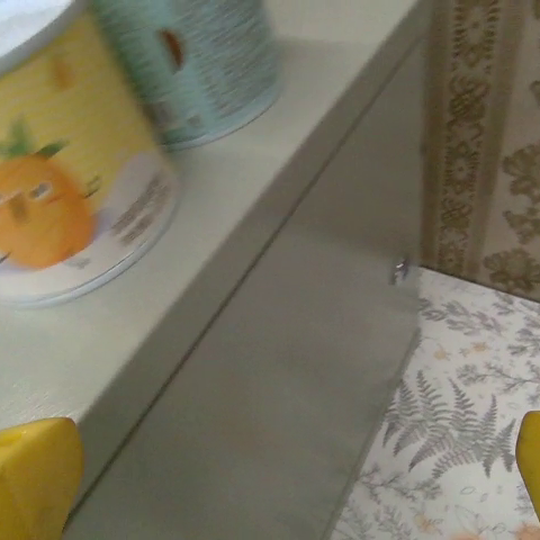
Taking the teal can at [201, 62] as the reference point, is the yellow can at [38, 169] to the right or to the left in the picture?
Answer: left
The teal can at [201, 62] stays where it is. Does the yellow can at [38, 169] need to move up or down in the image to get there?
Answer: up
Does pushing the gripper 70 mm ahead make its fingertips undershoot the yellow can at [38, 169]?
Answer: nope
